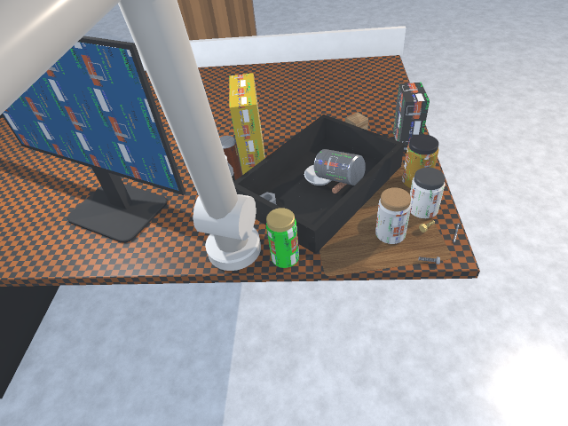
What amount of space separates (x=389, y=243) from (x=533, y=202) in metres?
1.366

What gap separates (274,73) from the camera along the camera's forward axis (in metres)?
1.560

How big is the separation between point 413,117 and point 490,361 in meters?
0.903

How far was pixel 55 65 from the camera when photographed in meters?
0.772

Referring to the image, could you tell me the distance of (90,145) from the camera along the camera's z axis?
0.912m

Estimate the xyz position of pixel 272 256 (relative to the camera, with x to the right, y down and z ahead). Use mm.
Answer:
(-24, 95, 883)

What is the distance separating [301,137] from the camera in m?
1.123

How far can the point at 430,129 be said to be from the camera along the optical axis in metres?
2.387

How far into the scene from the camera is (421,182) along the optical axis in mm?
899

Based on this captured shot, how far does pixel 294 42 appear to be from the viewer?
5.132 feet

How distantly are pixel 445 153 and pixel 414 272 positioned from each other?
1.550 m

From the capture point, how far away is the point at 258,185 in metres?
1.066

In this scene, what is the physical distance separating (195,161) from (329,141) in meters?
0.603

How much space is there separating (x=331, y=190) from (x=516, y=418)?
0.941 meters

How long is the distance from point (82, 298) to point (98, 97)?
1.222m

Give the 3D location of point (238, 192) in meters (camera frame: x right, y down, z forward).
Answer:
(-0.110, -0.051, 0.988)

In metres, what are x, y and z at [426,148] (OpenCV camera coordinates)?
(0.332, -0.150, 0.951)

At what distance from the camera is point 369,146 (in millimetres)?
1123
